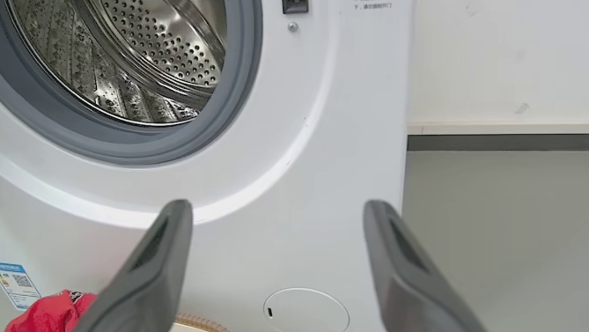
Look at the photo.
- Would you say point (136, 305) sits under 4 cm away from the camera? (yes/no)
- no
- Would you say point (467, 247) sits under 40 cm away from the camera? (yes/no)
- no
- Would you say point (44, 167) sits under 130 cm away from the camera? (yes/no)
- yes
- Would you say point (71, 114) sits under 90 cm away from the camera? (yes/no)
- yes
- Would you say point (528, 12) sits under 200 cm away from the camera? (yes/no)
- yes
- Would you say point (55, 134) sits under 34 cm away from the camera? (yes/no)
- no
- If you stretched a string from point (467, 247) straight to point (55, 134), how long would it be?
- 68.4 cm
